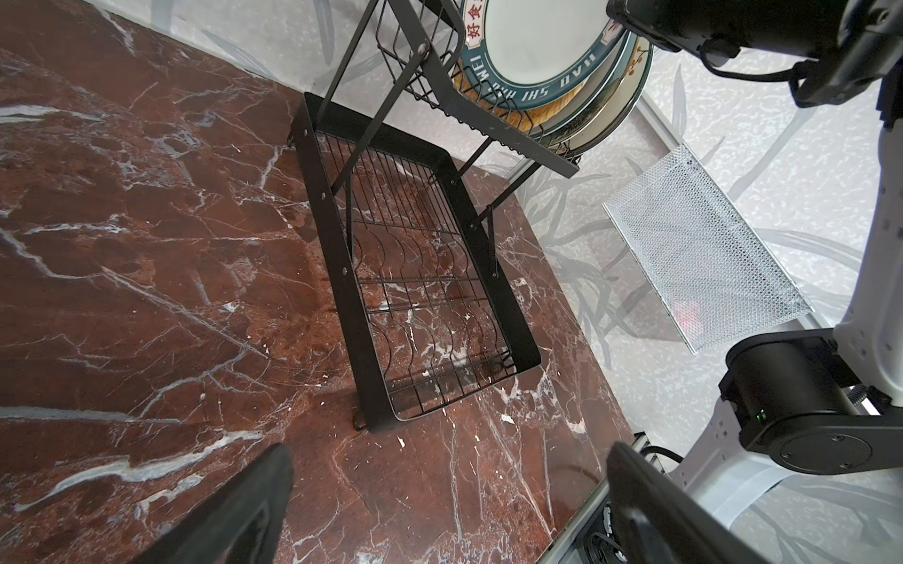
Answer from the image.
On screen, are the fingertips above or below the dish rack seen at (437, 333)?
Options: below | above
below
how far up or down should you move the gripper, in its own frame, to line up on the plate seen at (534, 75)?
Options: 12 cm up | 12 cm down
12 cm up
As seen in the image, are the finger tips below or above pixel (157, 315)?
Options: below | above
below
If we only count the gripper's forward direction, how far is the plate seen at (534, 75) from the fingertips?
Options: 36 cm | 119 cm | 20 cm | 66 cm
36 cm
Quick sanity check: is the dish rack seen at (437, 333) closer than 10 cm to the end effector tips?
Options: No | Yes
No
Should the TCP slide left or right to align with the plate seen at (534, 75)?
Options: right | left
right
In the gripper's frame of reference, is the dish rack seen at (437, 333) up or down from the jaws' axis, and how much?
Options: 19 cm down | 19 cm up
19 cm down
